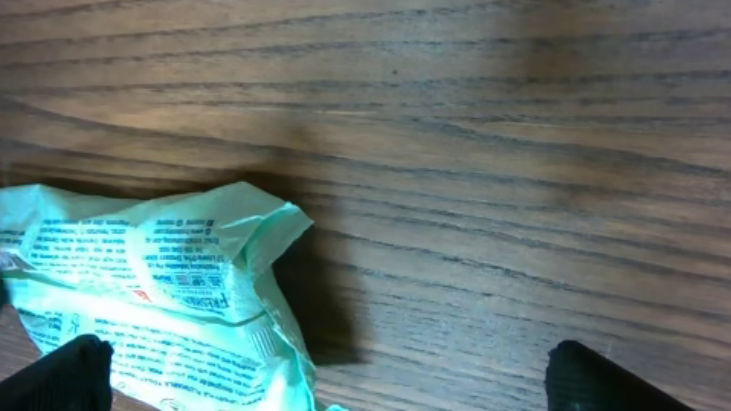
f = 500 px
How far from the camera would you say pixel x=689, y=29 is? Report lengths in mm. Roughly is fine. Format: JSON Answer: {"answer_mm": 101}
Under 56 mm from the camera, pixel x=107, y=234? Format: JSON Answer: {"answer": false}
in the picture how much farther away pixel x=51, y=341 is than pixel x=714, y=210
Report lengths in mm. Roughly is fine. Format: JSON Answer: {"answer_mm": 40}
Please tell me the depth of pixel x=237, y=129 as seen from the camera. Report lengths in mm. Roughly is fine. Format: JSON Answer: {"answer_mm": 135}
At what distance from the camera does pixel x=521, y=242 appear? Report lengths in mm. Roughly is fine. Format: JSON Answer: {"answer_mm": 128}
Check: pixel x=440, y=254 nearer than 300 mm to camera? Format: JSON Answer: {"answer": true}
What's the as-the-crow-flies distance from pixel x=714, y=210 to pixel x=237, y=129? Report lengths in mm. Roughly is fine. Format: JSON Answer: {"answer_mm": 118}
